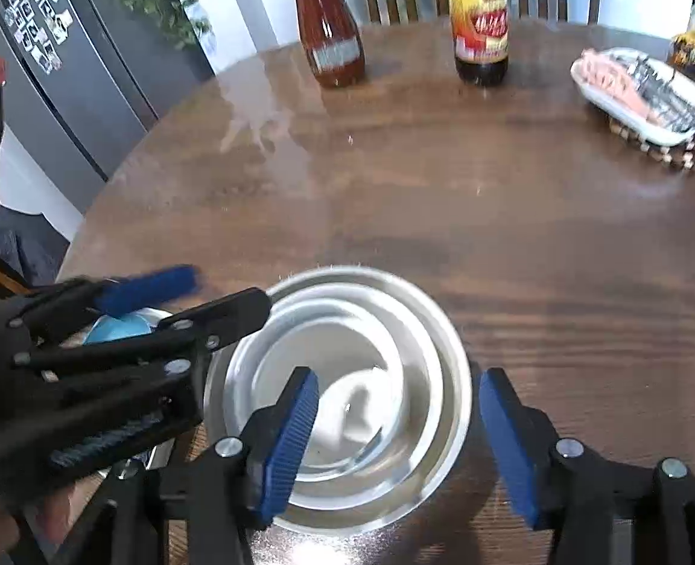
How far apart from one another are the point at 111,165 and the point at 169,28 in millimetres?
588

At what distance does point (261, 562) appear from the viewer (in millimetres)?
184

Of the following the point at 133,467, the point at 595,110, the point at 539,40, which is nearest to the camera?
the point at 133,467

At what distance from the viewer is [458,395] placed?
155 mm

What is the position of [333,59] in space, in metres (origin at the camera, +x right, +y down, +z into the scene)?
(-0.025, -0.270, 0.393)

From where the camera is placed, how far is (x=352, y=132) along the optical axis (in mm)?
370

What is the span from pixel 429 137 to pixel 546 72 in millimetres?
201

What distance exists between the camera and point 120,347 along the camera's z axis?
9.7 centimetres

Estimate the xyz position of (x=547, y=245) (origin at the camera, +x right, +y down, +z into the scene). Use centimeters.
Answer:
(14.5, -2.7, 24.1)

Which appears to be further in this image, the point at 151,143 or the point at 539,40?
the point at 151,143

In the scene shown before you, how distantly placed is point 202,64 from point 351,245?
4.818ft

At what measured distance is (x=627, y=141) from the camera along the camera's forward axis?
0.268 m

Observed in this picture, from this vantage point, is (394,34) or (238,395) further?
(394,34)

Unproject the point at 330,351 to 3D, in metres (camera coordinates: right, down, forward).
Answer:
(-0.009, 0.035, 0.191)

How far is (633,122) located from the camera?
0.232m

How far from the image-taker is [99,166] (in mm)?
1253

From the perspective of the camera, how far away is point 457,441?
0.467 ft

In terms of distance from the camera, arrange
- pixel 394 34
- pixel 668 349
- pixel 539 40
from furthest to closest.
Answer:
pixel 394 34 > pixel 539 40 > pixel 668 349

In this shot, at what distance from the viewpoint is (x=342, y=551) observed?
0.177m

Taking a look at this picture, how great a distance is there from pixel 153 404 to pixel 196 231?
306mm

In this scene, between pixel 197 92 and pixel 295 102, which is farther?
pixel 197 92

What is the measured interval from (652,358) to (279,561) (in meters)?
0.274

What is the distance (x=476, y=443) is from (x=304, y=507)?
104 millimetres
